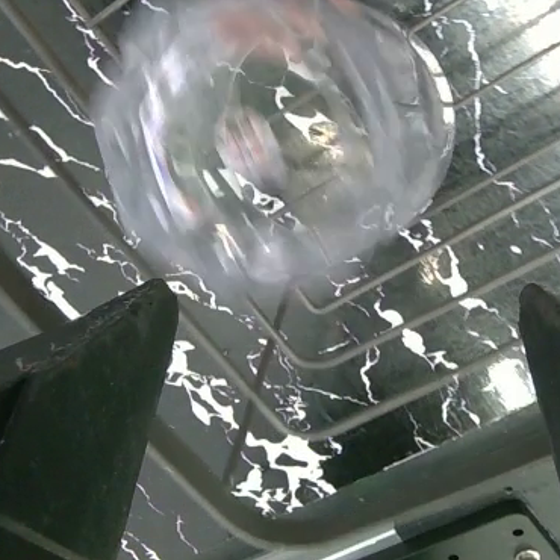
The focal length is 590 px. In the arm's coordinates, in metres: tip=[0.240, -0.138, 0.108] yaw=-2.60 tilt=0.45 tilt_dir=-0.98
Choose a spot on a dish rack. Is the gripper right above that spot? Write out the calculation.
Dish rack: pixel (504, 447)
Spot straight below the gripper: (358, 164)
Error right in the picture ≈ 0.079 m
Error up in the picture ≈ -0.157 m
Picture right, in the arm's axes = (cos(yaw), sin(yaw)) = (cos(-2.60), sin(-2.60)) = (-0.857, -0.516)
Picture up, in the arm's axes = (-sin(yaw), cos(yaw)) = (0.516, -0.857)
Move = error right · picture right + error up · picture up = 0.079 · (-0.857, -0.516) + (-0.157) · (0.516, -0.857) = (-0.149, 0.094) m
Target = tip + move = (0.240, -0.138) + (-0.149, 0.094) = (0.091, -0.044) m
Length of the move = √((-0.149)² + 0.094²) = 0.176 m
Lined up (within 0.02 m)? 0.176 ≥ 0.02, so no
